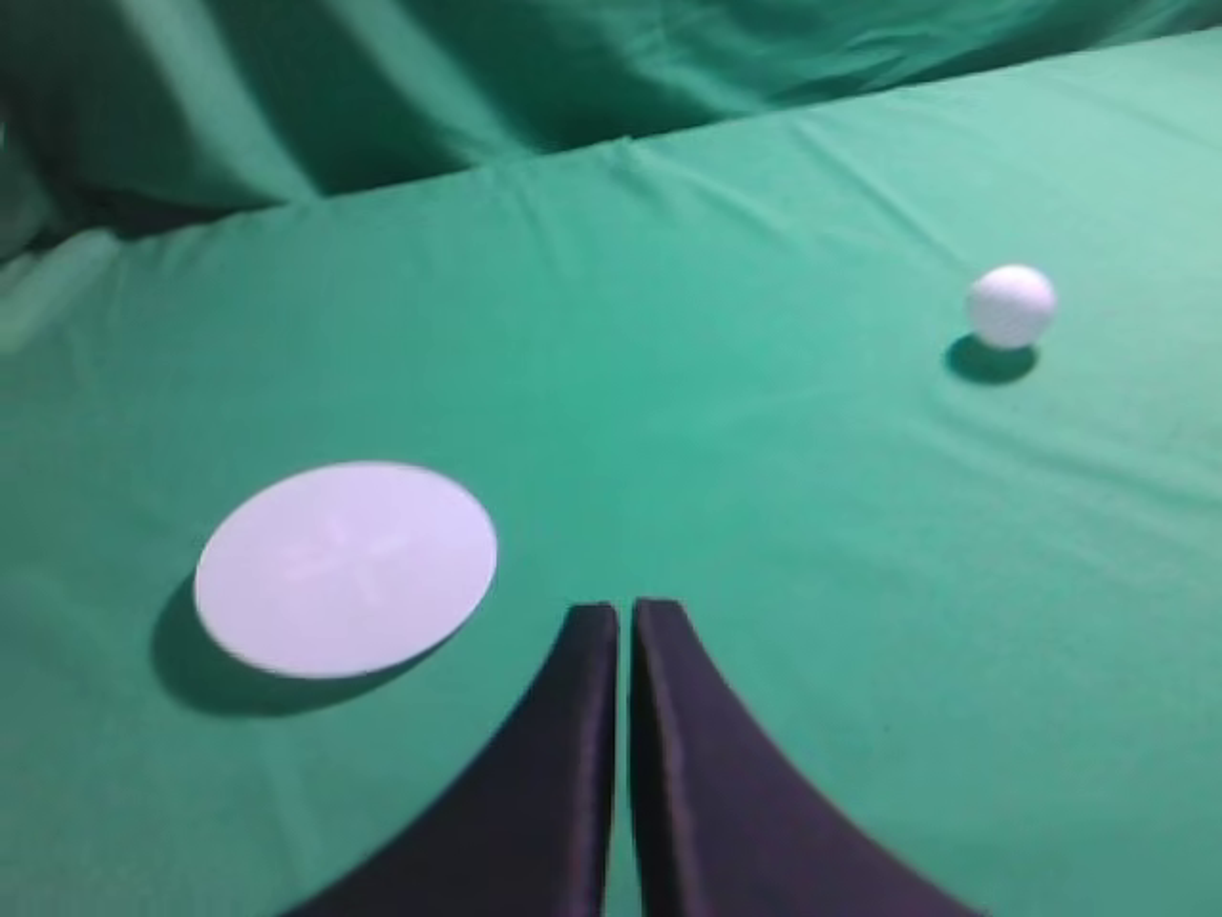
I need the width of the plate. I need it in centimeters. Roughly 12.0 cm
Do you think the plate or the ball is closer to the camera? The plate
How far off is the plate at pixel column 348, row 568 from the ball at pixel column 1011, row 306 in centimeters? Roughly 32.7 cm
